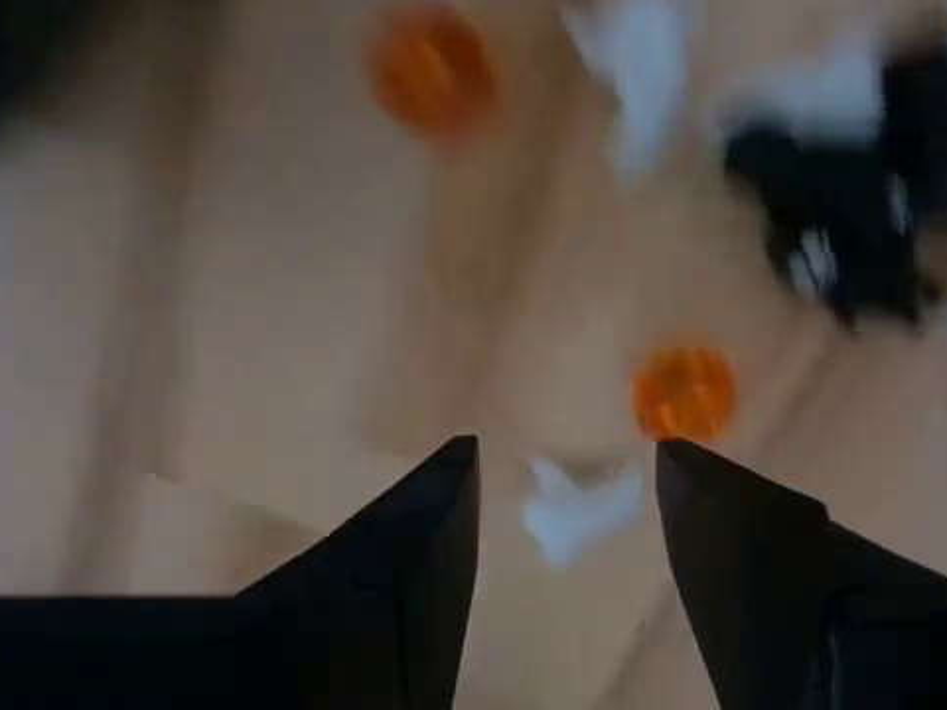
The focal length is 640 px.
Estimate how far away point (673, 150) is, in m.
0.127
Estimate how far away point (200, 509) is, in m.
0.164
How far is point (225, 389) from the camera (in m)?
0.151
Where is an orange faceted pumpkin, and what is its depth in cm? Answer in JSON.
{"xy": [433, 75], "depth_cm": 12.0}
